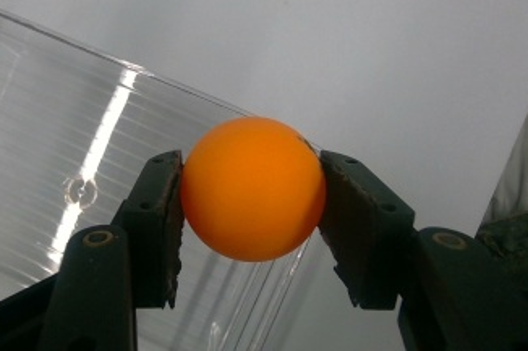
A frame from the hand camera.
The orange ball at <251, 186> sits 77 mm from the camera.
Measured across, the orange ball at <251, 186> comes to 34 mm.
